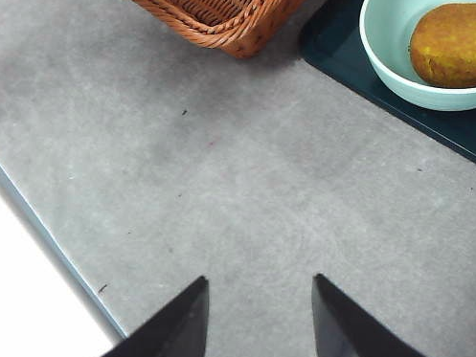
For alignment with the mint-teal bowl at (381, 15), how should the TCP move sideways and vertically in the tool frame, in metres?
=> 0.08 metres to the right, then 0.07 metres up
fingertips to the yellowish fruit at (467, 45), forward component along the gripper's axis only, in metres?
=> 0.18 metres
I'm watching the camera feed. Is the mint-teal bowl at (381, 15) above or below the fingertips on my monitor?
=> above
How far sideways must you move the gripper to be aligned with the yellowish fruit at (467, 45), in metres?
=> 0.13 metres to the right
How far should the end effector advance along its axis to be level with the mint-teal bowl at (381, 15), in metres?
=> 0.22 metres
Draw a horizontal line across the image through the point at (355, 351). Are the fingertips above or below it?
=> above
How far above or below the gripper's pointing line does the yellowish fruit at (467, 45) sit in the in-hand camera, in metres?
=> 0.06 metres up
